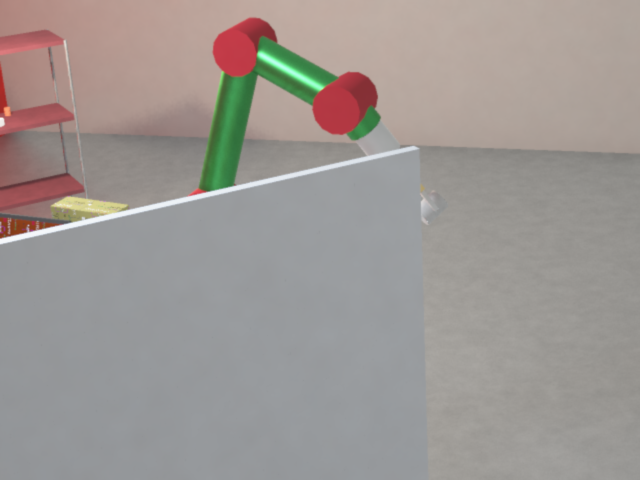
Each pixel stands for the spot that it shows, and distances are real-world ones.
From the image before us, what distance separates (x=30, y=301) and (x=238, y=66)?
861mm

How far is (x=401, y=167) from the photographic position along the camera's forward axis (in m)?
2.221

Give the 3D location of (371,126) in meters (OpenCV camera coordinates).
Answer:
(0.106, -0.235, 2.538)

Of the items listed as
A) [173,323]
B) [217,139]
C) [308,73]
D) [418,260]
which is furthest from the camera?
[217,139]

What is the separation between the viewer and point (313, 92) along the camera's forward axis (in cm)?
254.6

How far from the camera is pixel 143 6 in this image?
6.137m

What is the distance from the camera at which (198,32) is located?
20.039 feet

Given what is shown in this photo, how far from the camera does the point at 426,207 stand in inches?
103.61

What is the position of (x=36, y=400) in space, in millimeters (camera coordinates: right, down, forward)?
(-470, 266, 2035)

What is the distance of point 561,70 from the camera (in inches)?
223.30

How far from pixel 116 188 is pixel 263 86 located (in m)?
0.949

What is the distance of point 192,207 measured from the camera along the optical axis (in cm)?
205.2

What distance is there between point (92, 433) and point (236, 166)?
0.875 meters

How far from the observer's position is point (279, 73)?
2.586 meters

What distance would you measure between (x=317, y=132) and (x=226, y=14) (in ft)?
2.401

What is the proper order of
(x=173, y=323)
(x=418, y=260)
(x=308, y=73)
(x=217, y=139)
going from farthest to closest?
(x=217, y=139)
(x=308, y=73)
(x=418, y=260)
(x=173, y=323)

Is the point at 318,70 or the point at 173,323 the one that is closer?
the point at 173,323

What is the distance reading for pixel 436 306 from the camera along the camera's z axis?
4364mm

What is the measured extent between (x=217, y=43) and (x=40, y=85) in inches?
160.14

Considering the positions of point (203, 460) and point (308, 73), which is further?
point (308, 73)

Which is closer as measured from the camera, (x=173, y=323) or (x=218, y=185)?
(x=173, y=323)

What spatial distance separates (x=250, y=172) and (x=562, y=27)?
1.584 metres

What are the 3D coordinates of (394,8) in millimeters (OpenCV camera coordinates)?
(351, -1089, 5779)
